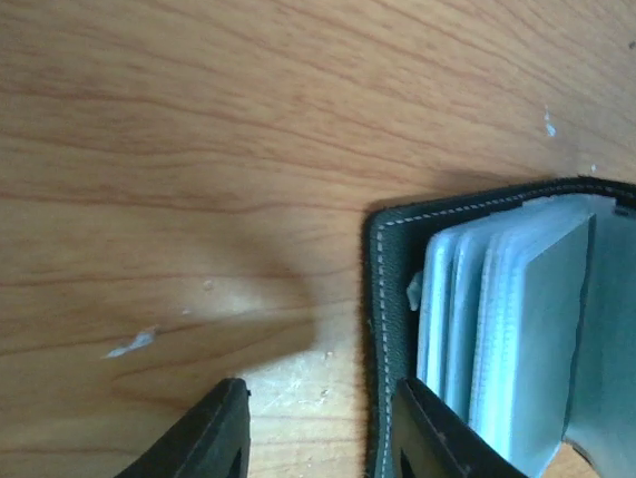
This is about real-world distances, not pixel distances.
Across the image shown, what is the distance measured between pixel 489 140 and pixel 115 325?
10.5 cm

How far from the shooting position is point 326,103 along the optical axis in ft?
0.30

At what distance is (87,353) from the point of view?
7.8 centimetres

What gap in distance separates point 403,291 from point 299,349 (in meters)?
0.03

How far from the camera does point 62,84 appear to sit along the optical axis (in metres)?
0.07

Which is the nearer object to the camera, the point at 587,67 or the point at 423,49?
the point at 423,49

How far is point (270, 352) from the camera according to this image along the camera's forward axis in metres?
0.10

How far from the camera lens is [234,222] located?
0.09 metres

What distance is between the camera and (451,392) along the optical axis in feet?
0.35

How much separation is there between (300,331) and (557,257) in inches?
2.63

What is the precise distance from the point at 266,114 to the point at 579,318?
0.355 feet

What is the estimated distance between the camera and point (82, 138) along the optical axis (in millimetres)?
71

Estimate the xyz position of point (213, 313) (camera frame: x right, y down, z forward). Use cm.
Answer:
(-2.2, 1.5, 8.9)

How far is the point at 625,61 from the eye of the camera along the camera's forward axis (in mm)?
150

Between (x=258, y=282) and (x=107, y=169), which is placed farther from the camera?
(x=258, y=282)

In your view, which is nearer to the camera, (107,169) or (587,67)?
(107,169)

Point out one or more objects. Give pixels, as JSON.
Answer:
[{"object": "clear sleeves", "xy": [485, 323]}]

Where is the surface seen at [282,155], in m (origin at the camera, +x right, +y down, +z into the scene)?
(-0.007, -0.017, 0.090)
